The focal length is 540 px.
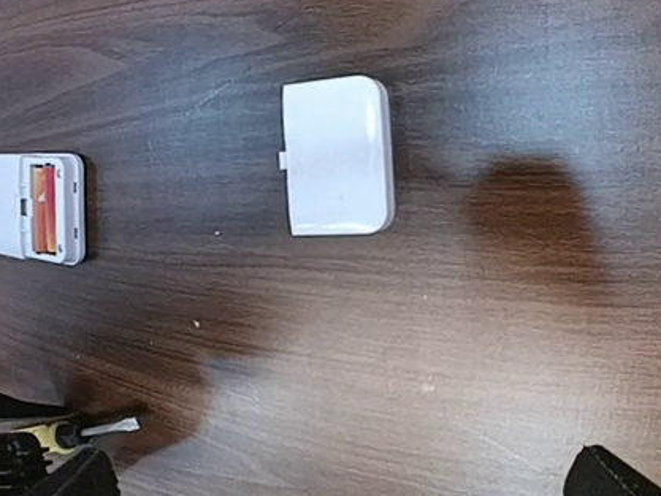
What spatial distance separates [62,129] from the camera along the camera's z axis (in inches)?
9.66

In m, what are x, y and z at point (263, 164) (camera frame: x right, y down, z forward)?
(-0.026, -0.032, 0.204)

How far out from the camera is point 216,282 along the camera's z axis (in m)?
0.22

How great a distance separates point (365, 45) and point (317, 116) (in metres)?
0.03

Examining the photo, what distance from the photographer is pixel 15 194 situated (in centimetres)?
24.4

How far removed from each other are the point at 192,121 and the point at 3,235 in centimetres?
13.2

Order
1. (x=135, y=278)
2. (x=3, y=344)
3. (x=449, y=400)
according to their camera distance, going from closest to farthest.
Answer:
(x=449, y=400) < (x=135, y=278) < (x=3, y=344)

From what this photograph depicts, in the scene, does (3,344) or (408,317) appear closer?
(408,317)

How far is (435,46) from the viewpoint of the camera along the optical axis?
0.17 metres

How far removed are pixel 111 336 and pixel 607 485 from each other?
232mm

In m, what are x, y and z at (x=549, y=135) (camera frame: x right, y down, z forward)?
(0.072, -0.036, 0.164)

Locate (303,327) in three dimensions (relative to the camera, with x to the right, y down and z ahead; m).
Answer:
(-0.010, 0.031, 0.208)

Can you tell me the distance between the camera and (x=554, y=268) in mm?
169

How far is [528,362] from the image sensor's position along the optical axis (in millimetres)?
177

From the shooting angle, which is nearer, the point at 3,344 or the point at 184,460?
the point at 184,460

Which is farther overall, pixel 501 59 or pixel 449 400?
pixel 449 400

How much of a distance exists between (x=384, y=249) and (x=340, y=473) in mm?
98

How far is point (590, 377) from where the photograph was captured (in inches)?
6.67

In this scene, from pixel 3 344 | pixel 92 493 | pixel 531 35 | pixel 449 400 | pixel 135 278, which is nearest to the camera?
pixel 92 493

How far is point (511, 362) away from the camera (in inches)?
7.07

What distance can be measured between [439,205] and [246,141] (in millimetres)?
79

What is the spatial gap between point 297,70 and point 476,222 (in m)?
0.09

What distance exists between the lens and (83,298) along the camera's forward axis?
0.26m
